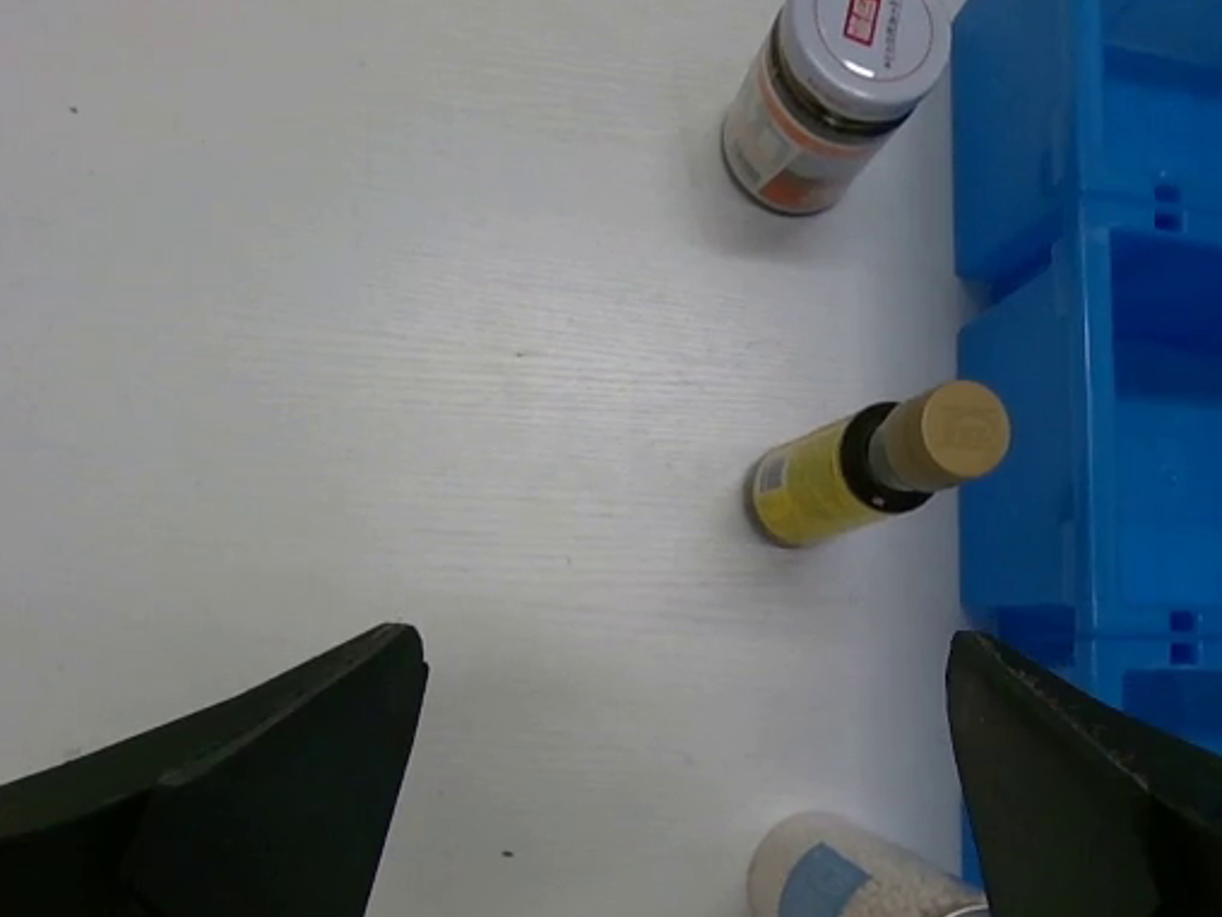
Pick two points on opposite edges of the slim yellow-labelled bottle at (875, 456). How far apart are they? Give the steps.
Real size ≈ 3.4 cm
Edges: (860, 412), (896, 514)
Apparent size = √((896 - 860)² + (514 - 412)²) = 108 px
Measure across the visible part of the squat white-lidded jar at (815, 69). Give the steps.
Real size ≈ 5.7 cm
Edges: (765, 44), (906, 117)
Apparent size = √((906 - 765)² + (117 - 44)²) = 159 px
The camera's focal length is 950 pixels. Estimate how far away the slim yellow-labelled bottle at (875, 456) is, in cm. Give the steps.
Distance = focal length · real size / apparent size = 950 · 3.4 / 108 = 29.9 cm
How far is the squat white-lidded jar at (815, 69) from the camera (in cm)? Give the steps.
Distance = focal length · real size / apparent size = 950 · 5.7 / 159 = 34.1 cm
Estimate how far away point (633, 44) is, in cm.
40.6
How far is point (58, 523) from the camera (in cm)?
33.8
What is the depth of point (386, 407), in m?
0.37
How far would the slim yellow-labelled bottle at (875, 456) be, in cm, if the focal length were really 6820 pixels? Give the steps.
Distance = focal length · real size / apparent size = 6820 · 3.4 / 108 = 214.7 cm
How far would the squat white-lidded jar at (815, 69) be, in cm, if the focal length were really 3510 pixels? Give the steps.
Distance = focal length · real size / apparent size = 3510 · 5.7 / 159 = 125.8 cm
